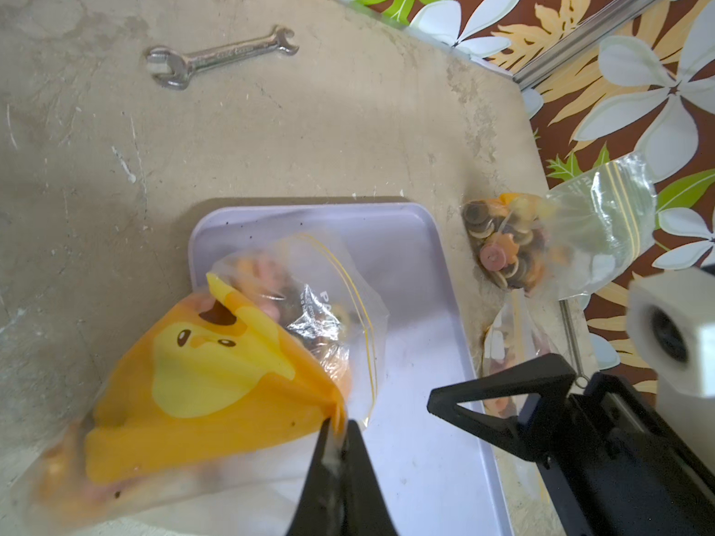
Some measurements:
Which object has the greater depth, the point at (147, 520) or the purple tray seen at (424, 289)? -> The purple tray seen at (424, 289).
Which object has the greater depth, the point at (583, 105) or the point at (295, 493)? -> The point at (583, 105).
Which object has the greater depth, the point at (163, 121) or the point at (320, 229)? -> The point at (320, 229).
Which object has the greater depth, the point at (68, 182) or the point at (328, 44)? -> The point at (328, 44).
